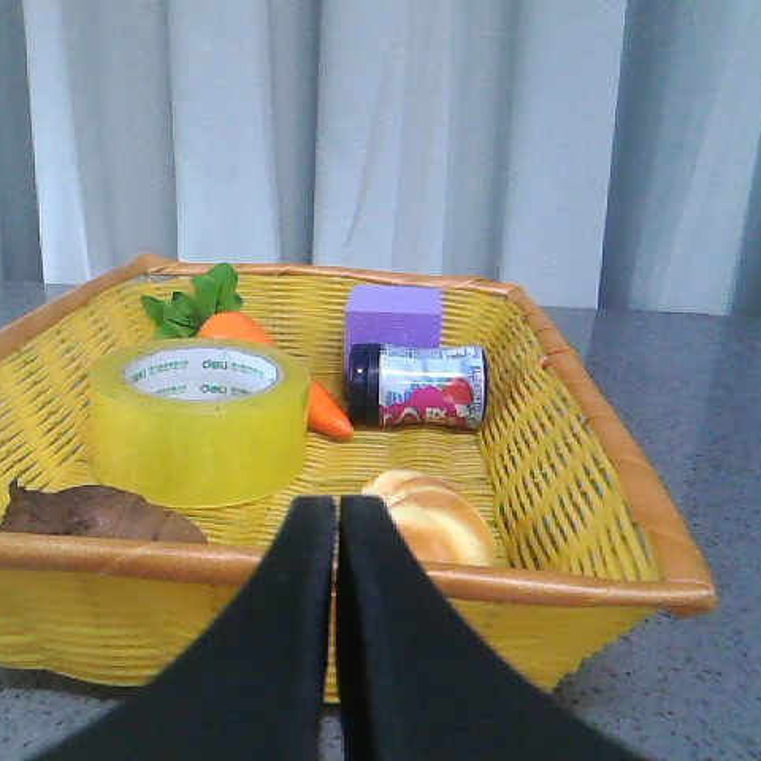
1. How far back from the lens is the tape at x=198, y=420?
Approximately 350 mm.
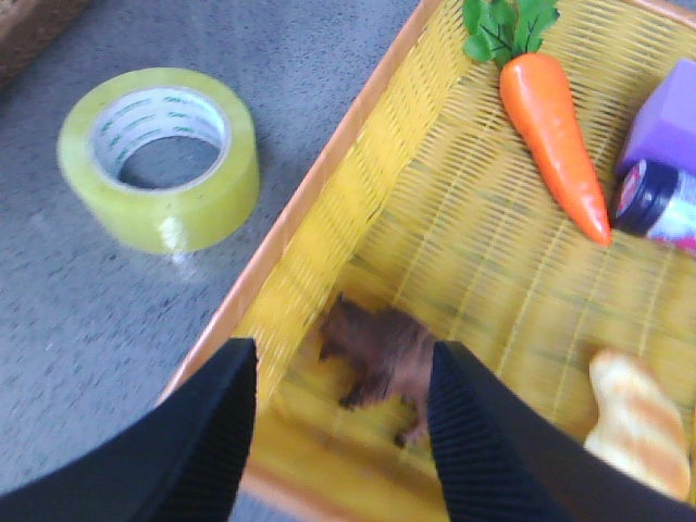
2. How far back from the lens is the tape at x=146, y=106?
Approximately 344 mm.
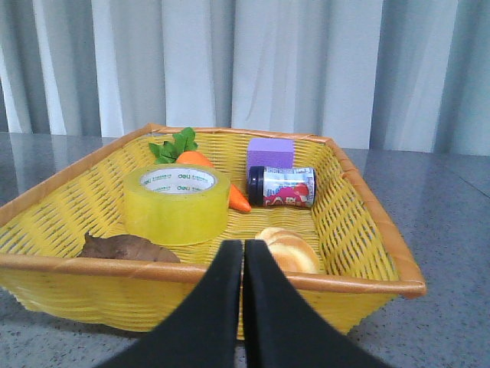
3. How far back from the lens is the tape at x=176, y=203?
Approximately 350 mm.
